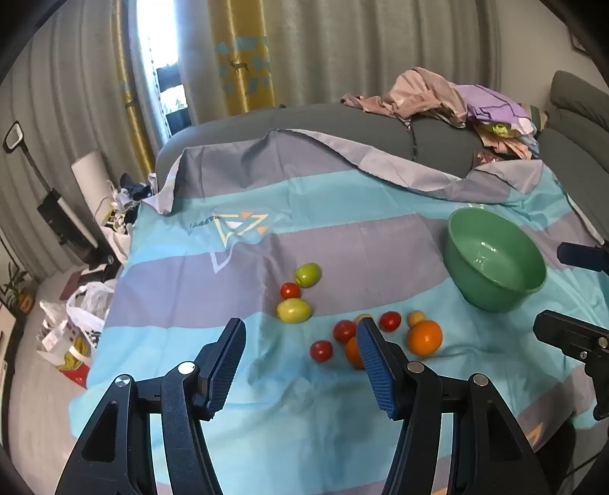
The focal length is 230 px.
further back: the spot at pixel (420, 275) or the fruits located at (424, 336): spot at pixel (420, 275)
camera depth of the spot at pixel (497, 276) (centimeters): 32.0
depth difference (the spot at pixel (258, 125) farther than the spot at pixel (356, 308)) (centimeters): 21.6
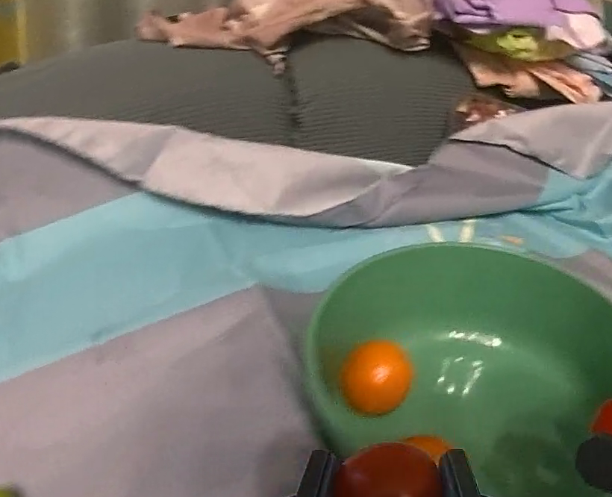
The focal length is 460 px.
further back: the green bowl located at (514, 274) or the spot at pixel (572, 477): green bowl located at (514, 274)
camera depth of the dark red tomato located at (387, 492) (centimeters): 9.3
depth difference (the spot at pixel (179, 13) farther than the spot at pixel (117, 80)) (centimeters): 37.5
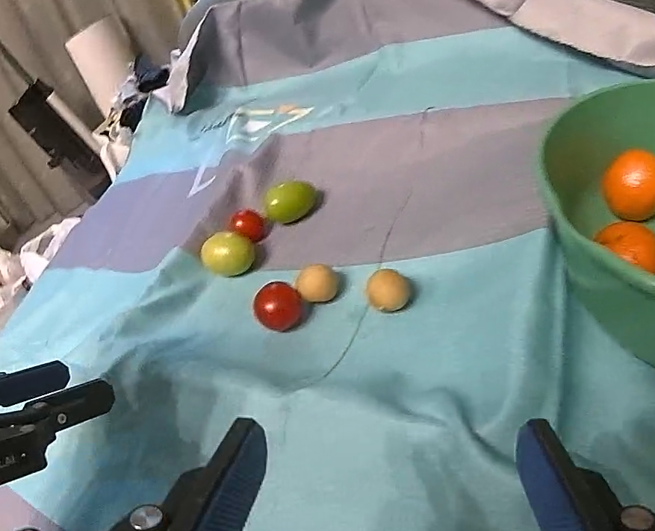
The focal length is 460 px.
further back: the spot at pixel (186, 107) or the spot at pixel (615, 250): spot at pixel (186, 107)
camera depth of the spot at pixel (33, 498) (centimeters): 25.8
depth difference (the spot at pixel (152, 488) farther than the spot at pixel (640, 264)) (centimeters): 4.2
